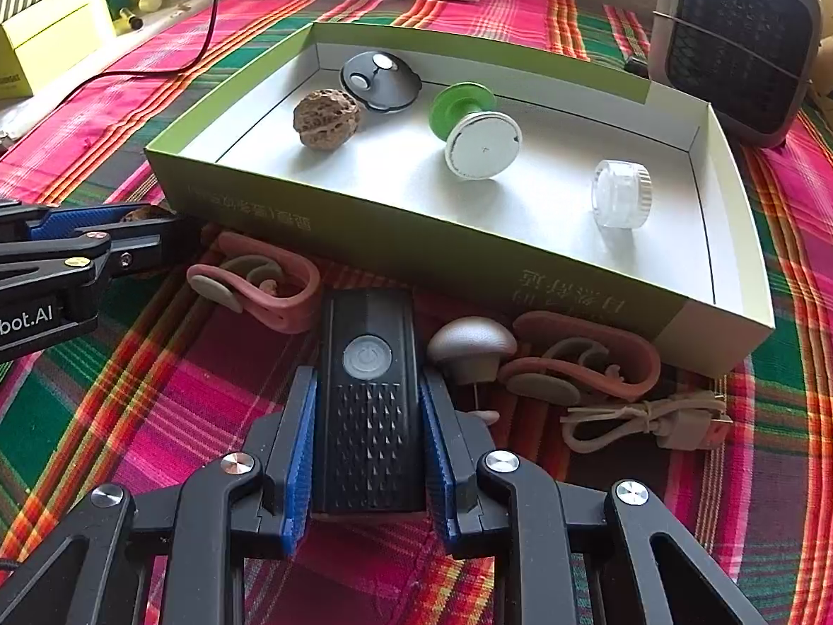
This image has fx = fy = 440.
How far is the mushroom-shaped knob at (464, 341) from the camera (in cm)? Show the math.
Real size ≈ 1.9 cm
Opposite edges: (445, 325), (498, 371)
Size in pixels = √((498 - 445)² + (371 - 325)²) = 70 px
Depth = focal length · real size / size in pixels = 440 · 1.9 / 70 = 11.9 cm
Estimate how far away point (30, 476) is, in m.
0.111
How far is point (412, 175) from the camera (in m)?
0.187
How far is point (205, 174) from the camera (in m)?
0.152
